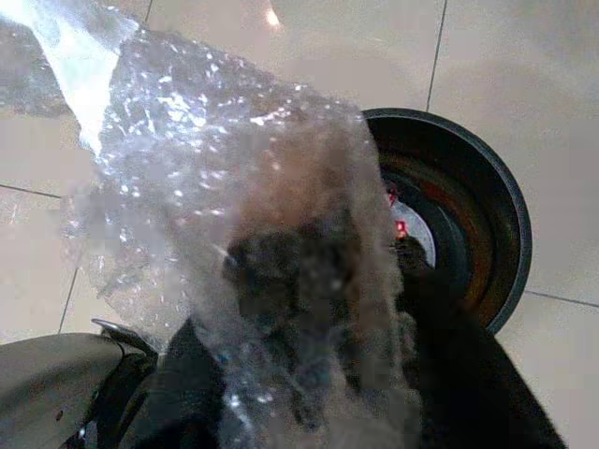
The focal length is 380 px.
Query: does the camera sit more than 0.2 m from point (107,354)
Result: Yes.
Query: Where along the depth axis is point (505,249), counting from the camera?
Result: Roughly 0.400 m.
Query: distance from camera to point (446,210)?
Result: Roughly 0.530 m.
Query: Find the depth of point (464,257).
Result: Roughly 0.536 m.
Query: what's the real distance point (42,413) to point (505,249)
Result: Roughly 0.418 m.
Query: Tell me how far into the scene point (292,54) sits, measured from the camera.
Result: Roughly 0.686 m.
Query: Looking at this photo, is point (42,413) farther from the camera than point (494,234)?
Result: No.
